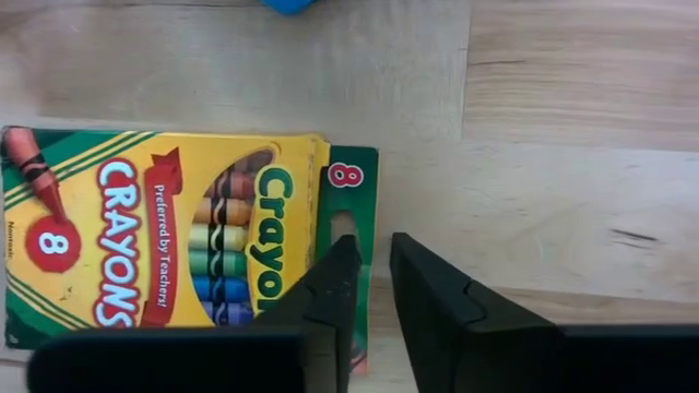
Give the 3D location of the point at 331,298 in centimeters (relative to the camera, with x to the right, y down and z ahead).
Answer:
(-0.3, 2.0, 6.7)

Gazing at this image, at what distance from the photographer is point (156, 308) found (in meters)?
0.098

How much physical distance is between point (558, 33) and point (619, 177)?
41 mm

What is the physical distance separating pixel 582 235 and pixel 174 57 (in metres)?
0.123

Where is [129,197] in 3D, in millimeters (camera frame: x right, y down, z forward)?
(-60, 1, 96)

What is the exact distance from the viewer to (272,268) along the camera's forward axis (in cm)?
9.7

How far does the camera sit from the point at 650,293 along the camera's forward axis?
9.6 cm

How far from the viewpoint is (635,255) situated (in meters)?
0.096

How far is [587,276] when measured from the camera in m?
0.097

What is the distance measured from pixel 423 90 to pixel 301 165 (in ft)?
0.126

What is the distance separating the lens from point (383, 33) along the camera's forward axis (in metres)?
0.095

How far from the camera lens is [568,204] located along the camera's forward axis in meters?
0.096

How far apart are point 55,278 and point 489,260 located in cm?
12.2

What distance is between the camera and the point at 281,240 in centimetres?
9.7
